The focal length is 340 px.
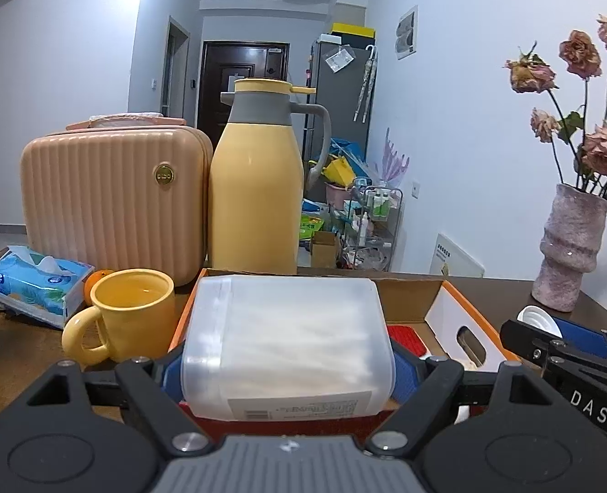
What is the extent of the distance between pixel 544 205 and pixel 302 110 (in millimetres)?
839

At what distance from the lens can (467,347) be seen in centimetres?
36.4

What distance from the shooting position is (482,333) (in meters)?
0.345

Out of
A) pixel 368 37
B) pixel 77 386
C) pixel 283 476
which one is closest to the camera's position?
pixel 283 476

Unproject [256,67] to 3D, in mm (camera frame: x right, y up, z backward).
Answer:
(-610, 2424, -4152)

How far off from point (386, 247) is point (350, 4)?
8.950 feet

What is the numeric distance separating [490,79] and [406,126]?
0.957m

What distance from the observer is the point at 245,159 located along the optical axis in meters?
0.435

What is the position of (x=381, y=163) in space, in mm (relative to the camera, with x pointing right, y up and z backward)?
(595, 633, -2519)

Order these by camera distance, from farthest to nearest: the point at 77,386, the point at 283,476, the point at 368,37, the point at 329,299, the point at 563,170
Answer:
the point at 368,37 > the point at 563,170 > the point at 329,299 > the point at 77,386 > the point at 283,476

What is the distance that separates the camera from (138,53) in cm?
220.5

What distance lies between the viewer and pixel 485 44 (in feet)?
3.562

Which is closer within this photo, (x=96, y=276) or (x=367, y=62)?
(x=96, y=276)

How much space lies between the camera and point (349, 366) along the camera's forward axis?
0.119m

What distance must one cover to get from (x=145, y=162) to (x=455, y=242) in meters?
1.332

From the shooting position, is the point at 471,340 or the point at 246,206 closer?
the point at 471,340

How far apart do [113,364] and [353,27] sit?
3.297m

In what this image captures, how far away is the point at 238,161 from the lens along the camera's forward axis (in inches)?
17.14

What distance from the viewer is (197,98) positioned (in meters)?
4.203

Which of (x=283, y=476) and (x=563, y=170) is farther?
(x=563, y=170)

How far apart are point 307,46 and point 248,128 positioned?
4.403 meters

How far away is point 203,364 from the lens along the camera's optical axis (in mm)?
114

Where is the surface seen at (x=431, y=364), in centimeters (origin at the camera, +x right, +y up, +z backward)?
(4.5, -4.0, -10.7)
